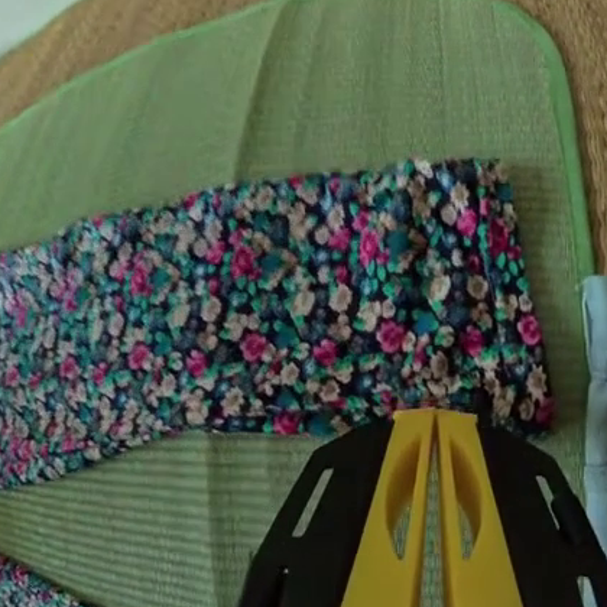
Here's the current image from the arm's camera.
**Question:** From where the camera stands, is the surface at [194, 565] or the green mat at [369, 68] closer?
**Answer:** Pretty sure it's the surface at [194, 565].

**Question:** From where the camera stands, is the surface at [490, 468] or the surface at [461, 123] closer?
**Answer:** Pretty sure it's the surface at [490, 468].

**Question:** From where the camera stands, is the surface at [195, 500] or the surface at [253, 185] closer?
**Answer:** Pretty sure it's the surface at [195, 500].

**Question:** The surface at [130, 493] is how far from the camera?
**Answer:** Its depth is about 199 mm.

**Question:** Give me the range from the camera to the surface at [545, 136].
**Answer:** 176 mm from the camera.

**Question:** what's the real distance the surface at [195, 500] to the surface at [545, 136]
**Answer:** ~247 mm

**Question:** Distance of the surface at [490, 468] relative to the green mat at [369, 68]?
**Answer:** ~227 mm

